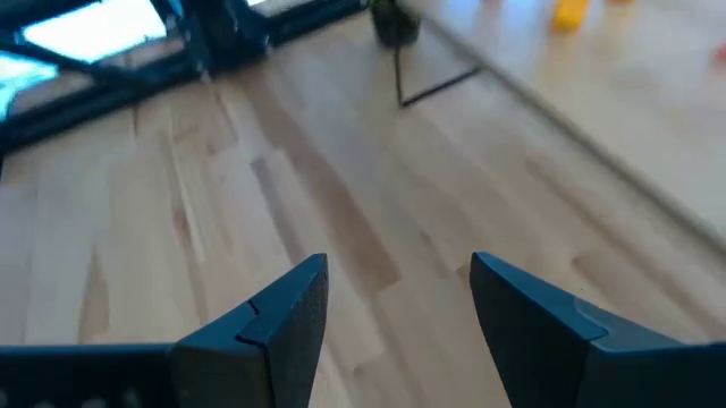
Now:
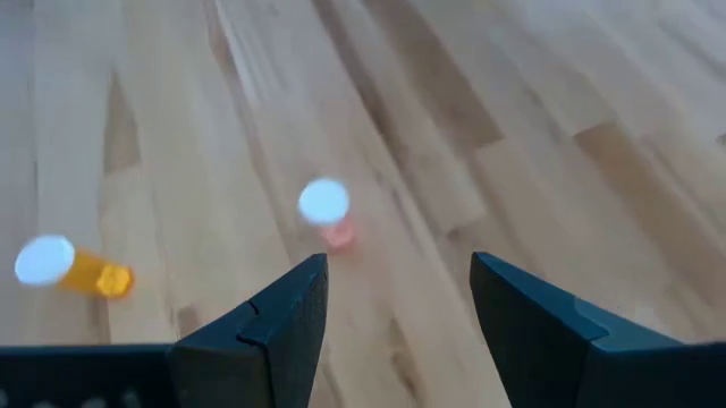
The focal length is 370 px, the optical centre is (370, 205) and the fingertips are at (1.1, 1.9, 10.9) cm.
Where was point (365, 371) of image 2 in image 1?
out of view
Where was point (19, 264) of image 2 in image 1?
out of view
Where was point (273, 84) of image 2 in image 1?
[219, 245]
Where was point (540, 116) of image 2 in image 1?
[430, 256]
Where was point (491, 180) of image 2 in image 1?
[389, 319]
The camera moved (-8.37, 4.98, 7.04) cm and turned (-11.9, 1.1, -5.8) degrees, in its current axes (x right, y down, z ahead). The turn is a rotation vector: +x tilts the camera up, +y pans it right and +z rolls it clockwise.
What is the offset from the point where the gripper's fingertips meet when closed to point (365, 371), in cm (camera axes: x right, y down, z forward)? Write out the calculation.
In image 1: out of view, so can't triangulate
Depth by eye ≈ 22.2 cm
Right of the camera = (x - centre x) · depth / focal length = (365 - 370) · 22.2 / 370 = -0.3 cm
Down from the camera = (y - centre y) · depth / focal length = (371 - 205) · 22.2 / 370 = 10.0 cm
Offset = (right, down, depth) - fingertips = (-0.3, 10.0, 22.2) - (1.1, 1.9, 10.9) = (-1.4, 8.1, 11.3) cm
Between the fingers? no
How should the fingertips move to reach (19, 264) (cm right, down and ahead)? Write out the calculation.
In image 1: out of view, so can't triangulate
Depth by eye ≈ 21.3 cm
Right of the camera ≈ -20.5 cm
Down from the camera ≈ 3.5 cm
Offset = (right, down, depth) - fingertips = (-20.5, 3.5, 21.3) - (1.1, 1.9, 10.9) = (-21.6, 1.6, 10.4) cm
Between the fingers? no
